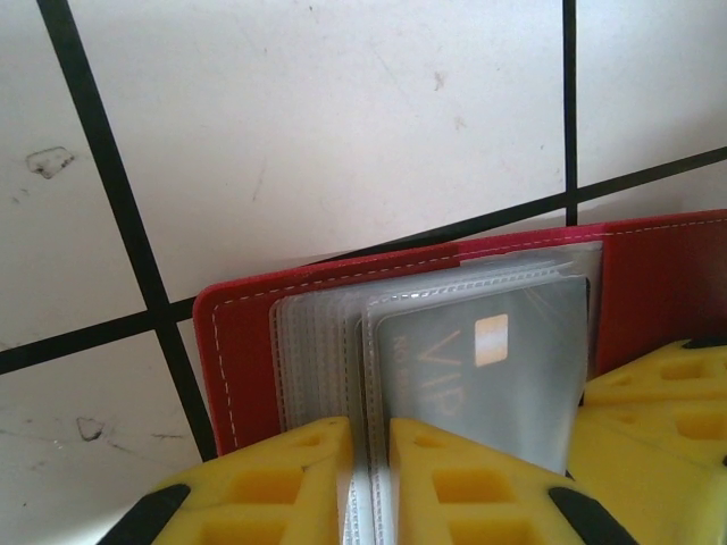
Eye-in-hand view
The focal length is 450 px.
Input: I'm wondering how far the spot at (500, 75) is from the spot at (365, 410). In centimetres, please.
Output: ~8 centimetres
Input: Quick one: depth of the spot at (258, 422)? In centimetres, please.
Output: ~9 centimetres
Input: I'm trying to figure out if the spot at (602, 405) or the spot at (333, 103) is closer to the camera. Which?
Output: the spot at (333, 103)
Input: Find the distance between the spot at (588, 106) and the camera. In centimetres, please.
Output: ~11 centimetres
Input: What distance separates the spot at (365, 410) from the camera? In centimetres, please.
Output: ~9 centimetres
